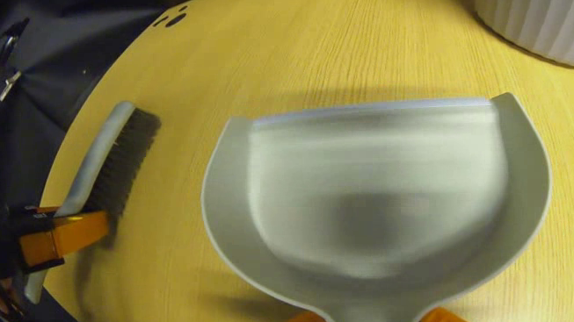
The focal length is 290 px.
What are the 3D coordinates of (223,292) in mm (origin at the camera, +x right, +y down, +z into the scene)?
(-54, 106, 185)

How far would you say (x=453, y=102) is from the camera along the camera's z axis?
6.05 inches

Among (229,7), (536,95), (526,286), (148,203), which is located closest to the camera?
(526,286)

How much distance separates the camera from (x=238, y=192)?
0.603ft

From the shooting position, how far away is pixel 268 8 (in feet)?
1.223

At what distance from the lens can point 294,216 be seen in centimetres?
17.3

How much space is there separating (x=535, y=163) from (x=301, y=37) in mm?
282

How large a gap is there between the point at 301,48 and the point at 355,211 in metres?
0.218

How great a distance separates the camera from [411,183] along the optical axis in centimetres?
15.4

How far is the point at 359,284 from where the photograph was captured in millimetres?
133

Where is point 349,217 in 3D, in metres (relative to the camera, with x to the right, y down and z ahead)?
(0.036, 0.038, 0.160)

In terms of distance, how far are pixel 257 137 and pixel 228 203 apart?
60mm

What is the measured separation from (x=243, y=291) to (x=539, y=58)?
0.358 m

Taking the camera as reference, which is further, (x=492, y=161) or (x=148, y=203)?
(x=148, y=203)

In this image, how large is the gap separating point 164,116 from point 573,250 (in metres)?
0.417

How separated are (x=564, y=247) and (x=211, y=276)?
0.256 m

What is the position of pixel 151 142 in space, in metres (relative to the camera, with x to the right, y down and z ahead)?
(-0.162, -0.026, 0.303)

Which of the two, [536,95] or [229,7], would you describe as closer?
[536,95]

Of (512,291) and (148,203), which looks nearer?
(512,291)

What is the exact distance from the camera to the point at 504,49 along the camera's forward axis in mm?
197

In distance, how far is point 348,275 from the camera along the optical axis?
0.462ft

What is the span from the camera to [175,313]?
0.193 m

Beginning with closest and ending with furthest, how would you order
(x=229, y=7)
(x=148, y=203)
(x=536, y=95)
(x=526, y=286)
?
(x=526, y=286), (x=536, y=95), (x=148, y=203), (x=229, y=7)
